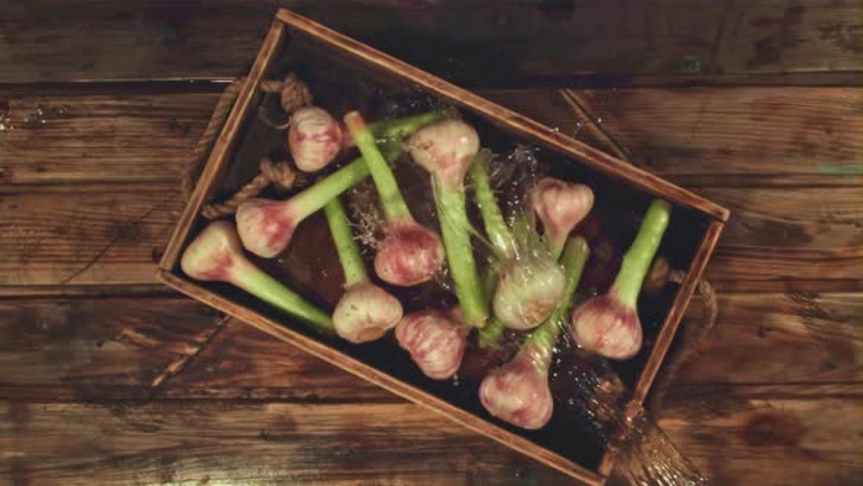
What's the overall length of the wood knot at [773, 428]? 5.5 centimeters
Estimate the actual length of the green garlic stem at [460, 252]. 12.4 centimeters
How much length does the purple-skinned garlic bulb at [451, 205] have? 16.5 centimeters
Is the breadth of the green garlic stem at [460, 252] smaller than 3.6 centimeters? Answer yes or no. yes
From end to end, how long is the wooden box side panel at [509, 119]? 38.8 centimeters
